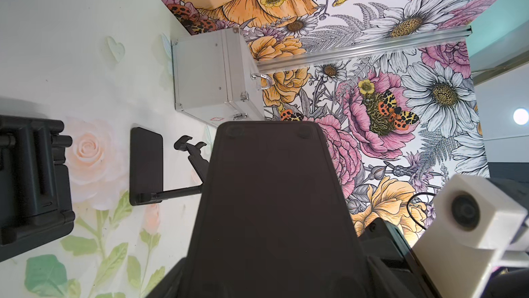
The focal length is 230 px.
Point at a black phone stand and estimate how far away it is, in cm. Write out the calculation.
Location: (19, 214)
Endpoints: (19, 117), (19, 253)
Span in pixels = 253 - 117 = 136 px
Physical span ~ 10.9 cm
Distance = focal length * physical span / span in pixels = 230 * 10.9 / 136 = 18.4 cm
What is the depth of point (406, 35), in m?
0.864
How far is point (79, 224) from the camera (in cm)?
25.9
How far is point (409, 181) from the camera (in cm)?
86.2
